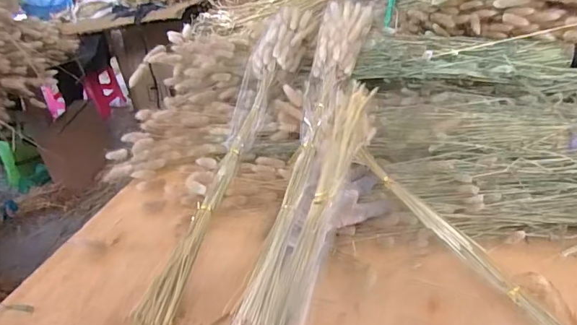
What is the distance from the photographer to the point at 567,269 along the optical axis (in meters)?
0.55

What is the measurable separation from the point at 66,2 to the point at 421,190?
2053 mm

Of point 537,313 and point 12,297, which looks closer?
point 537,313

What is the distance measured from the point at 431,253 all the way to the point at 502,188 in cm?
14.7

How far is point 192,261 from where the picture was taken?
0.56 metres

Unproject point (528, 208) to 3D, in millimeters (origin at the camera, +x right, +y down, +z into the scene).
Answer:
(316, 60, 597)

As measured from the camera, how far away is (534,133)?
706 millimetres

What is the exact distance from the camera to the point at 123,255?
640 millimetres

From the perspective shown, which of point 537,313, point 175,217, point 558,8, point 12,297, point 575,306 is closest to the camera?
point 537,313

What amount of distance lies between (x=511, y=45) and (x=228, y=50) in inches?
20.92

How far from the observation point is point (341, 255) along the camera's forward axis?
0.58 m

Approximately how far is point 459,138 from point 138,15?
120.0 centimetres

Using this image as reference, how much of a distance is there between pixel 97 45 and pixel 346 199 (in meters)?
2.02

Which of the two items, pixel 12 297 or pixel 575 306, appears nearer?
pixel 575 306

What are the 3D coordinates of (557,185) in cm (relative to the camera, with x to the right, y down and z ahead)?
(36.5, 3.1, 61.5)

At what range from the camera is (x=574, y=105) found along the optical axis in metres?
0.73

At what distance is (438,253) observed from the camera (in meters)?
0.57

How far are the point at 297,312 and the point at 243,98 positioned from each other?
372mm

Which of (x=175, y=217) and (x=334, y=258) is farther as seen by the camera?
(x=175, y=217)

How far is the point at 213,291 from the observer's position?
1.855 feet

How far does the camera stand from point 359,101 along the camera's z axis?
0.51m

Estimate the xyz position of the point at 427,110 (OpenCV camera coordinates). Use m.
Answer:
(0.237, -0.088, 0.776)

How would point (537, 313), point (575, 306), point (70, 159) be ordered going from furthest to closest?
point (70, 159), point (575, 306), point (537, 313)
